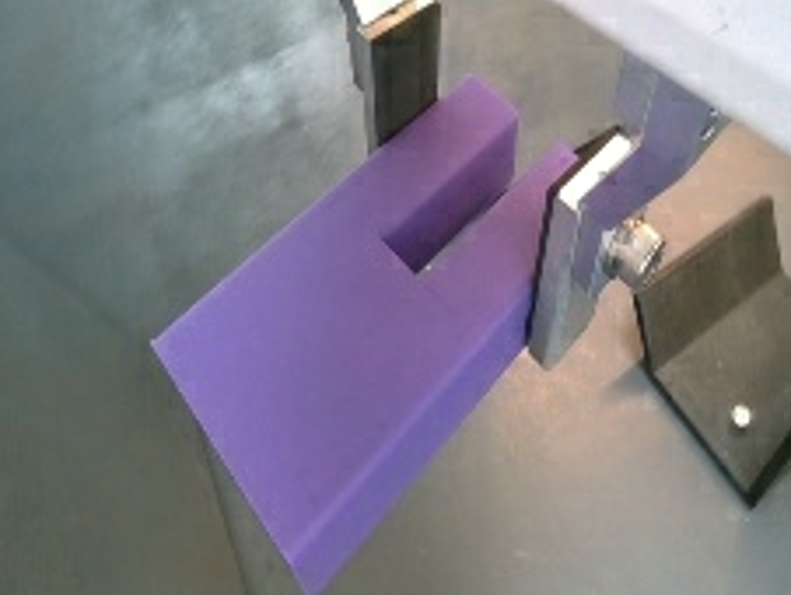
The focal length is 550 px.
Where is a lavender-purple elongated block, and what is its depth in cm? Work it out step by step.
Location: (334, 365)
Endpoints: (233, 472), (557, 147)
Size in the image = sqrt((557 - 233)**2 + (472 - 147)**2) = 459 px
Real size ~ 10.7 cm
Depth = focal length * real size / size in the image = 550 * 10.7 / 459 = 12.8 cm
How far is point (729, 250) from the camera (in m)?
0.34
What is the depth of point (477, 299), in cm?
13.2
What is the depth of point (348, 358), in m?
0.12
